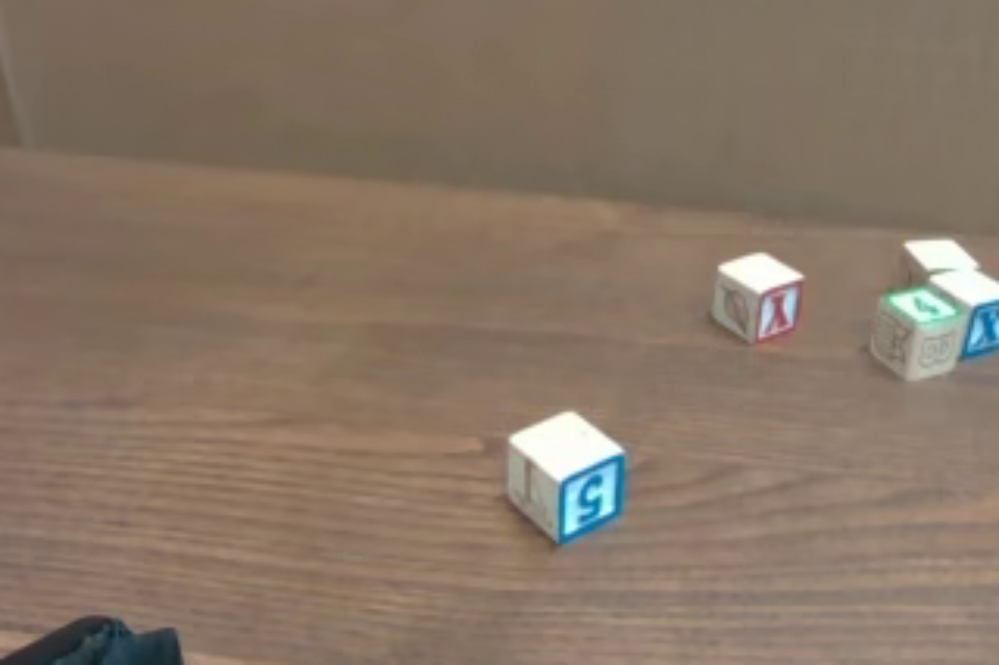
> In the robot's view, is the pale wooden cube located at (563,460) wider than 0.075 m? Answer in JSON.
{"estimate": false}
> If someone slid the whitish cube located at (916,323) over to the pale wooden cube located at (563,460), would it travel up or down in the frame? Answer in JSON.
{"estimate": "down"}
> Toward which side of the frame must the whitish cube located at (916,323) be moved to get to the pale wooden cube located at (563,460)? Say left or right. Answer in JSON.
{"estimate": "left"}
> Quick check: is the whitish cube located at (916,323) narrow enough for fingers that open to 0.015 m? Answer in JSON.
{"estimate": false}
